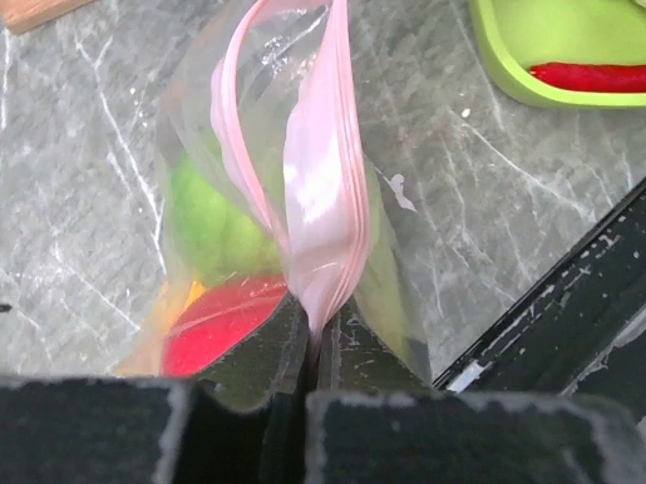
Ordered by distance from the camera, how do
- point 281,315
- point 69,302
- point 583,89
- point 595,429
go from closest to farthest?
point 595,429 < point 281,315 < point 583,89 < point 69,302

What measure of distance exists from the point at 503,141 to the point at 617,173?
0.095 metres

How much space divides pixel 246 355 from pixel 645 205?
0.419m

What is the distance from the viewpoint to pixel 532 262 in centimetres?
41.0

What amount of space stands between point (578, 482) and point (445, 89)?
42.6 cm

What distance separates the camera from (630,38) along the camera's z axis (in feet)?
1.373

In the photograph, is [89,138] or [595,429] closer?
[595,429]

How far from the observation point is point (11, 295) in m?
0.412

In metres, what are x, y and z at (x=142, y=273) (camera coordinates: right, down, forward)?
(-0.135, 0.024, 0.413)

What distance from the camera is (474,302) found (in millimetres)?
408

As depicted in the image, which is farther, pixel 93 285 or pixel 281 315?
pixel 93 285

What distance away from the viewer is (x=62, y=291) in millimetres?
412

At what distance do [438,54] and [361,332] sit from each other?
1.241ft

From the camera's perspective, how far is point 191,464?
0.037 meters

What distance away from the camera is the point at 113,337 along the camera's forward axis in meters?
0.408

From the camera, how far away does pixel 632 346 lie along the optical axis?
39.8cm

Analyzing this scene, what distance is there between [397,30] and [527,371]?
0.285 metres

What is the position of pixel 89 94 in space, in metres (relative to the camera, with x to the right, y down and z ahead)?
(-0.182, -0.116, 0.428)

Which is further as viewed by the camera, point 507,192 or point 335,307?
point 507,192

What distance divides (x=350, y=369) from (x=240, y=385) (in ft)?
0.056

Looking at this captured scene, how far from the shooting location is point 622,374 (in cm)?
39.6

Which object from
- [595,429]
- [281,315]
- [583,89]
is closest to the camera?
[595,429]

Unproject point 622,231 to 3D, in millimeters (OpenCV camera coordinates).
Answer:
(234, -8, 409)
